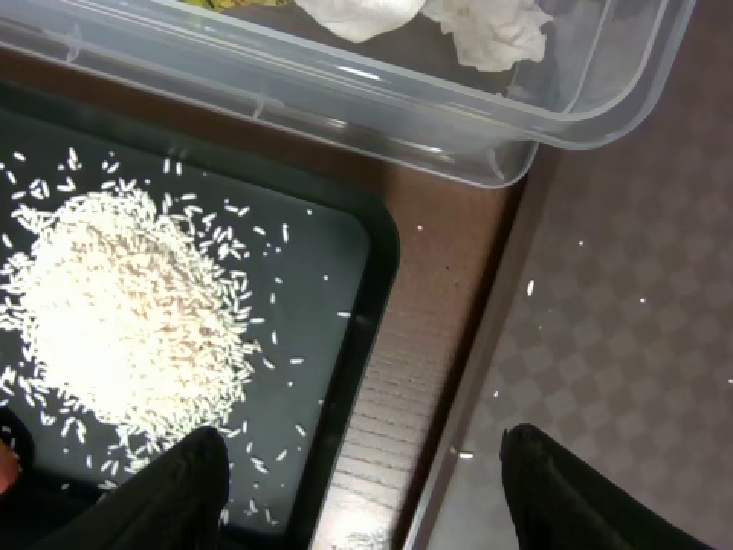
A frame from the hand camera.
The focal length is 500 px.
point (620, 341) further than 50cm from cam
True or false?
False.
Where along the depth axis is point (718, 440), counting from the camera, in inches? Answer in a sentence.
The camera is separated from point (718, 440) by 9.3in.
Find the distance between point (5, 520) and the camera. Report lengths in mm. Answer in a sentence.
The distance between the lens and point (5, 520) is 216mm.
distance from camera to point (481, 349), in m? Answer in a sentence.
Point (481, 349) has a depth from the camera of 0.230m.
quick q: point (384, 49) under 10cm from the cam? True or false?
False.
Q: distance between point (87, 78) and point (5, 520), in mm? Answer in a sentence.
Taking depth into account, point (87, 78) and point (5, 520) are 200mm apart.
